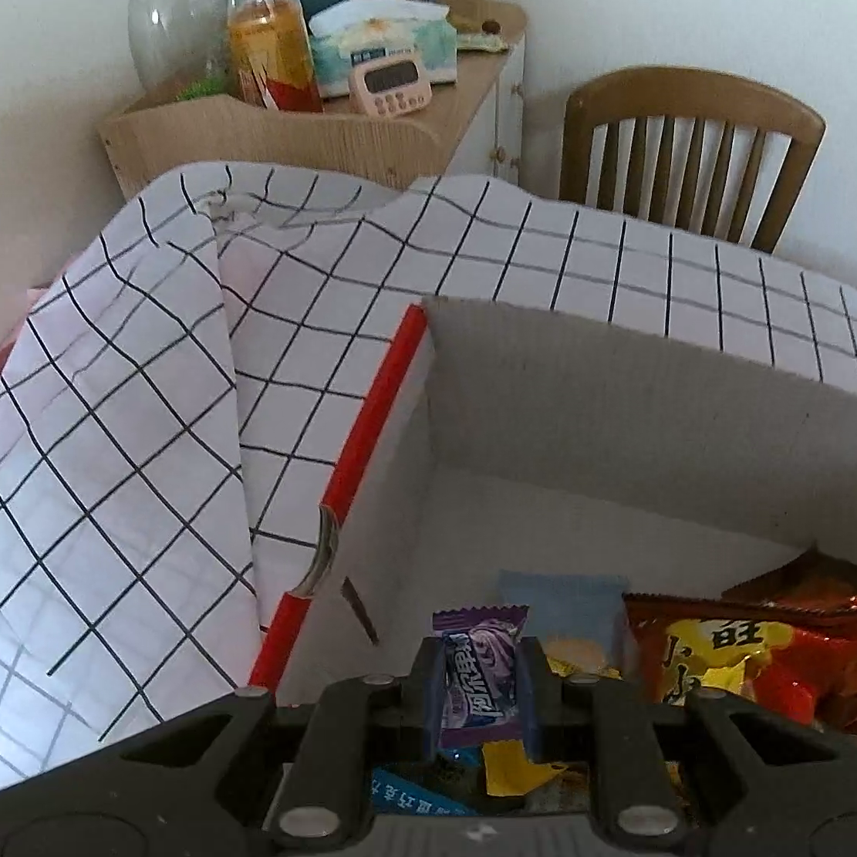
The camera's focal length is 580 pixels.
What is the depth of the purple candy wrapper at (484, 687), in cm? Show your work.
Physical size ≈ 3.6 cm
Edges: (479, 608), (488, 740)
Apparent size = √((488 - 479)² + (740 - 608)²) = 132 px
Distance from the camera = focal length × physical size / apparent size = 580 × 3.6 / 132 = 15.8 cm
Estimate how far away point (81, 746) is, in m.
0.215
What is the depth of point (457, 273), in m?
0.368
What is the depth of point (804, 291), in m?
0.376
